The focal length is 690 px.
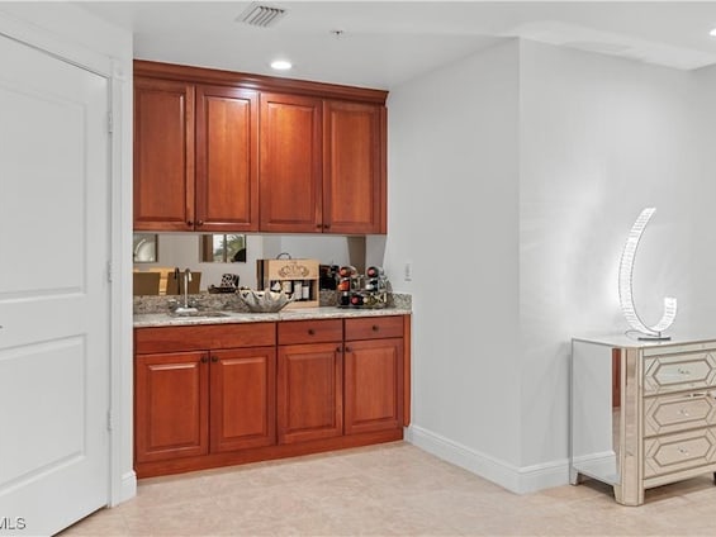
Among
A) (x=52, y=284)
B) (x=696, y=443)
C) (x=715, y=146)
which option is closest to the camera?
(x=52, y=284)

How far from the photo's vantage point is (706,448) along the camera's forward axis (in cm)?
367

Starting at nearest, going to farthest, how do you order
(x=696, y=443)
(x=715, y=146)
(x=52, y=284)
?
(x=52, y=284) → (x=696, y=443) → (x=715, y=146)

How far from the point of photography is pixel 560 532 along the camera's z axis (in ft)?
10.0

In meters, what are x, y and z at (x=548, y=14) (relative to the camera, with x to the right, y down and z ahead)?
(0.88, -1.18, 3.20)

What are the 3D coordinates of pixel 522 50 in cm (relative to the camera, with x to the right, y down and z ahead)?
(85, -112, 355)

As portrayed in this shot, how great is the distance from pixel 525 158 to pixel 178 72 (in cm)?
204

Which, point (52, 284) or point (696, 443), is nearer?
point (52, 284)

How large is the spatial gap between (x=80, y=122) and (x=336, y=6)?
1.27m

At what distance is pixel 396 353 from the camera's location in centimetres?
447

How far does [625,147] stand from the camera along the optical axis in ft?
12.9

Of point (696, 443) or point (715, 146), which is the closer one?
point (696, 443)

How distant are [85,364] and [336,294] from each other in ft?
6.70

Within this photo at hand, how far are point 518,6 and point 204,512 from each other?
9.06 feet

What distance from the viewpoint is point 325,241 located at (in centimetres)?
482

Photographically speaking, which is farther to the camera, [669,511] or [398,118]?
[398,118]

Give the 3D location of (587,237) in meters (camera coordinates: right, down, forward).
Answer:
(1.26, -0.17, 3.81)

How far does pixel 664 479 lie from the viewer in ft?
11.5

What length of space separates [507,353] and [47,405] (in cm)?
225

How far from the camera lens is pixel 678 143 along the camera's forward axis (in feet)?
13.7

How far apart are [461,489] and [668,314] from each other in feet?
4.65

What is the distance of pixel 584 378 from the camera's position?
362 cm

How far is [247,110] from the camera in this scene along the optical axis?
427cm
